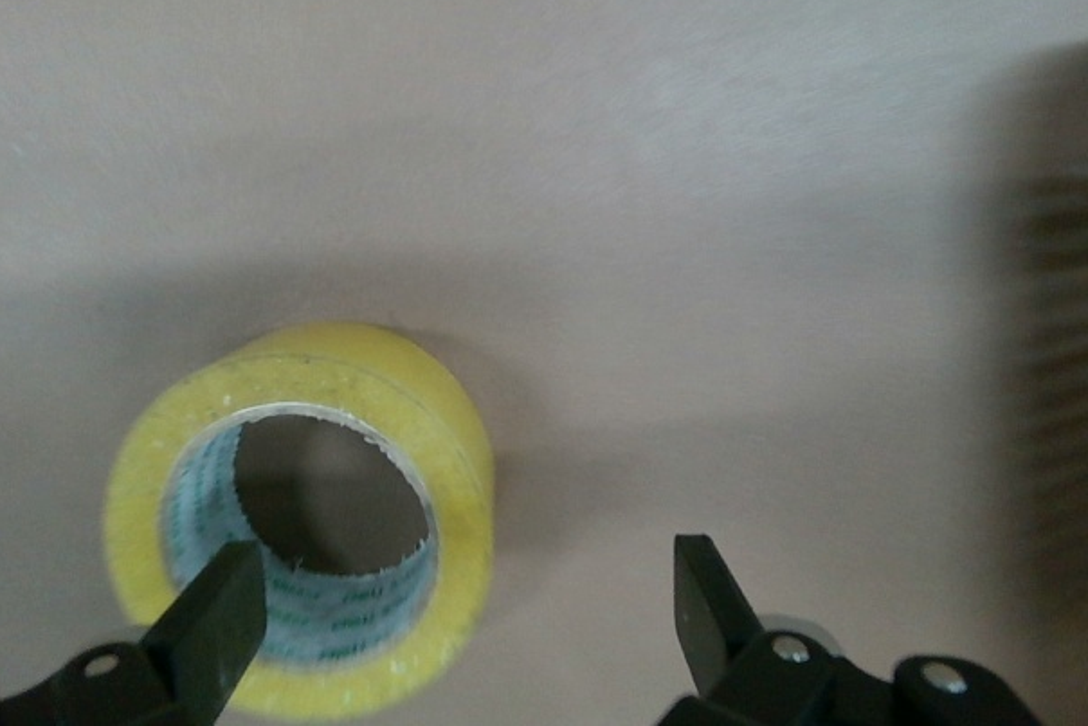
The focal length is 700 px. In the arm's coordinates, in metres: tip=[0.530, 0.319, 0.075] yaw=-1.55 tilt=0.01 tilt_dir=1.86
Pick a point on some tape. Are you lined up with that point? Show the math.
Tape: pixel (353, 644)
Where the gripper would land: (475, 516)
Error right in the picture ≈ -0.036 m
Error up in the picture ≈ -0.042 m
Picture right, in the arm's axes = (cos(yaw), sin(yaw)) = (cos(-1.55), sin(-1.55)) = (0.021, -1.000)
Picture up, in the arm's axes = (-sin(yaw), cos(yaw)) = (1.000, 0.021)
Move = error right × picture right + error up × picture up = -0.036 × (0.021, -1.000) + (-0.042) × (1.000, 0.021) = (-0.043, 0.035) m
New position = tip + move = (0.530, 0.319) + (-0.043, 0.035) = (0.487, 0.354) m
Distance to move = √((-0.043)² + 0.035²) = 0.055 m
Lined up (within 0.02 m)? 0.055 ≥ 0.02, so no
